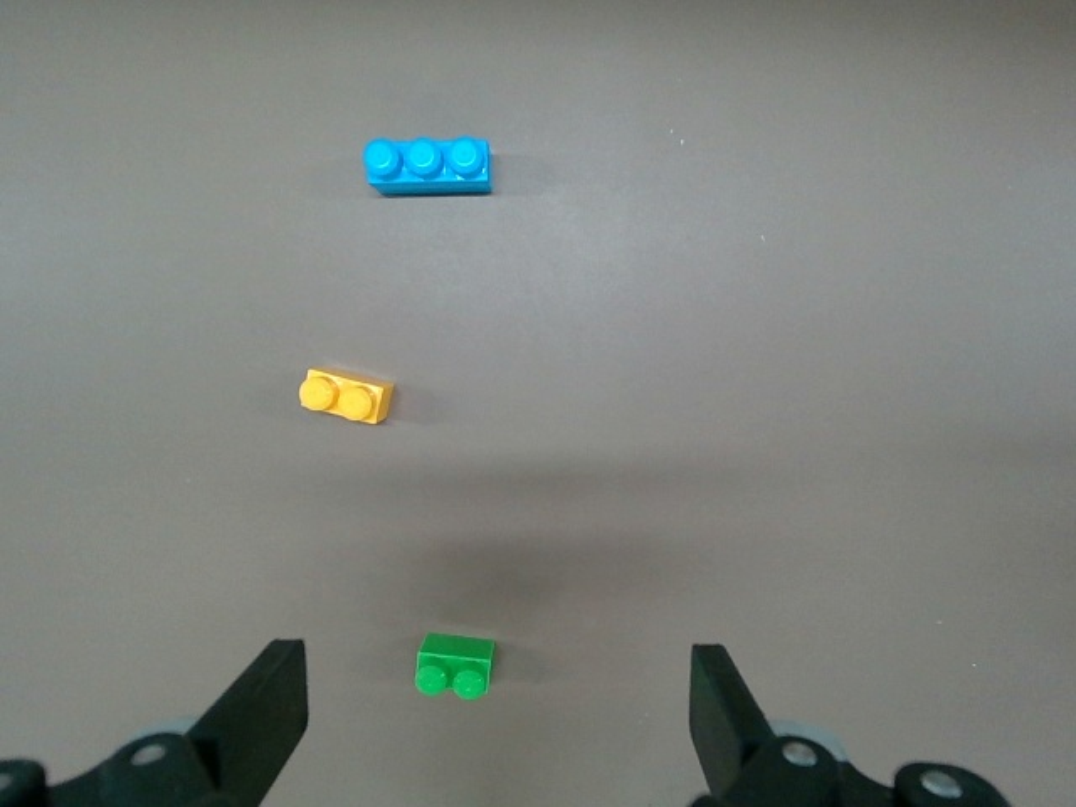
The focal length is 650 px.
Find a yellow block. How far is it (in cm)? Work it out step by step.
Position in the image: (360, 399)
Opposite edges: (302, 385), (389, 405)
Span in pixels = sqrt((389 - 302)^2 + (405 - 385)^2) = 89 px
Real span ≈ 6.9 cm
Distance from the camera = focal length * real span / span in pixels = 650 * 6.9 / 89 = 50.4 cm
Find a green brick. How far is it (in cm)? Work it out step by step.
Position in the image: (454, 663)
Opposite edges: (416, 662), (492, 670)
Span in pixels = sqrt((492 - 416)^2 + (670 - 662)^2) = 76 px
Real span ≈ 6.3 cm
Distance from the camera = focal length * real span / span in pixels = 650 * 6.3 / 76 = 53.9 cm
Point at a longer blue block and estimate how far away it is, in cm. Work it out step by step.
Position in the image: (424, 167)
Opposite edges: (367, 168), (490, 164)
Span in pixels = sqrt((490 - 367)^2 + (168 - 164)^2) = 123 px
Real span ≈ 9.3 cm
Distance from the camera = focal length * real span / span in pixels = 650 * 9.3 / 123 = 49.1 cm
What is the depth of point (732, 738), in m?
0.118
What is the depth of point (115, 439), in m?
0.565
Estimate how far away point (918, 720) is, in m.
0.594
